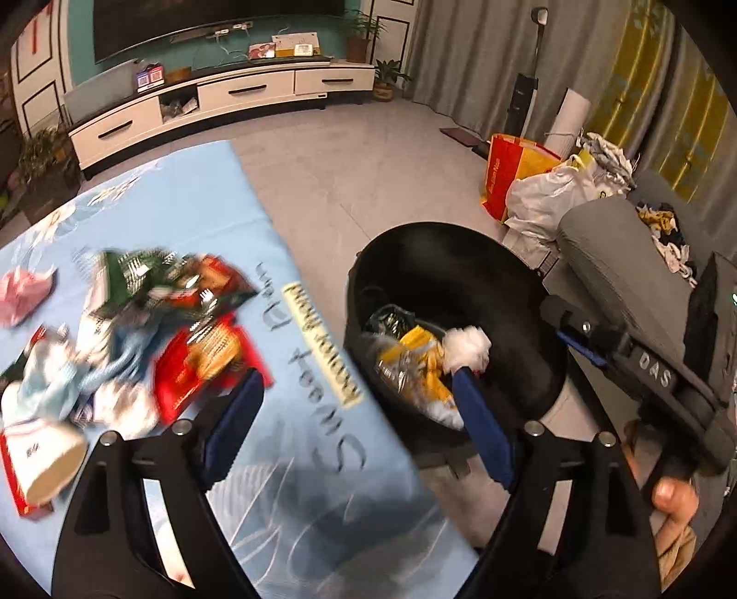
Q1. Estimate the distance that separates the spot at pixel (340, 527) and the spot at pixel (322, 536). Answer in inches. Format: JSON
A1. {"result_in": 0.5}

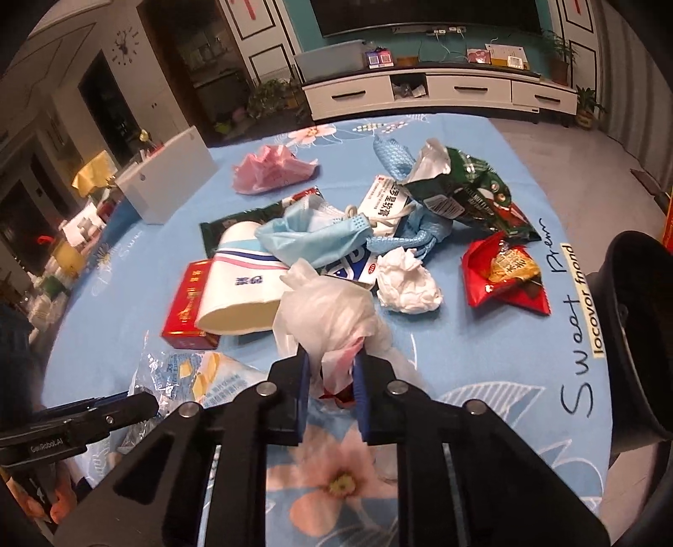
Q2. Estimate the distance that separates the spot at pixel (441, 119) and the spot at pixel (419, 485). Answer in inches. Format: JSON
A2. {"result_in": 19.5}

